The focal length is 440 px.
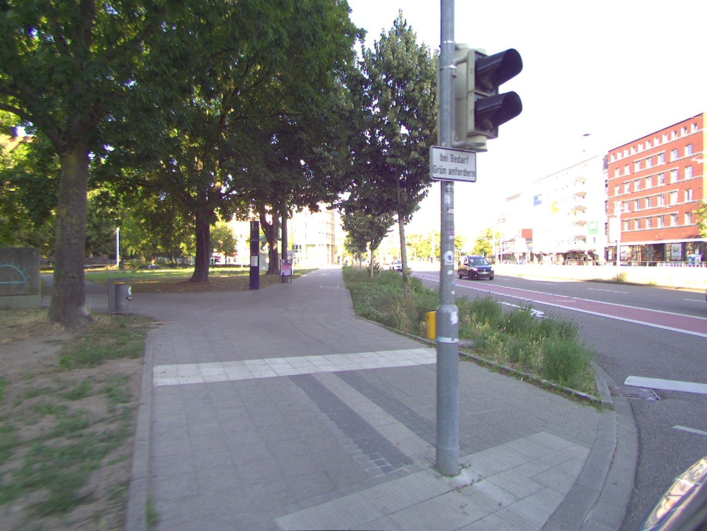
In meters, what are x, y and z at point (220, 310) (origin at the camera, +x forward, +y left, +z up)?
(10.84, 3.32, -1.09)

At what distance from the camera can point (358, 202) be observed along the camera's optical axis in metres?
11.9

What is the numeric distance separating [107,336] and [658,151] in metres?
81.9

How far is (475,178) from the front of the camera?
313 centimetres

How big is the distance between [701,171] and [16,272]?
75803mm

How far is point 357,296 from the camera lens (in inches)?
507

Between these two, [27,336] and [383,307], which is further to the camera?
[383,307]

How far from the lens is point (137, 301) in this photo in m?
12.5

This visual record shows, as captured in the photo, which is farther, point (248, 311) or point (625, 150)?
point (625, 150)

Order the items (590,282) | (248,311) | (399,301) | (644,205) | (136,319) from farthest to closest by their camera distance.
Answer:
(644,205) > (590,282) > (399,301) > (248,311) > (136,319)

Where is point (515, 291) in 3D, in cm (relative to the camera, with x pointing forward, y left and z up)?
(1989, -723, -110)

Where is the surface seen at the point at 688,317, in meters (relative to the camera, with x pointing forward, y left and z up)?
(11.08, -8.18, -1.21)

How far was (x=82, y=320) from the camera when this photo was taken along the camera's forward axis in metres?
7.81

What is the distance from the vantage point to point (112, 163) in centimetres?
798

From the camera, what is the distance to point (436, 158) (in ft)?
9.95

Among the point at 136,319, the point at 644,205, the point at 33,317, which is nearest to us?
the point at 33,317

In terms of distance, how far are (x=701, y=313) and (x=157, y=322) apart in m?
13.3

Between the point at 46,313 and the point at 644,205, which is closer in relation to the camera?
the point at 46,313

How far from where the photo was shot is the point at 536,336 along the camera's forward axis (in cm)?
809

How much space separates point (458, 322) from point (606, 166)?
8722cm

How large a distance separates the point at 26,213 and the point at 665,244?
3230 inches

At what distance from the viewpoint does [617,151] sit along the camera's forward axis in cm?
7893

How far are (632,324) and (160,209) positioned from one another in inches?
990
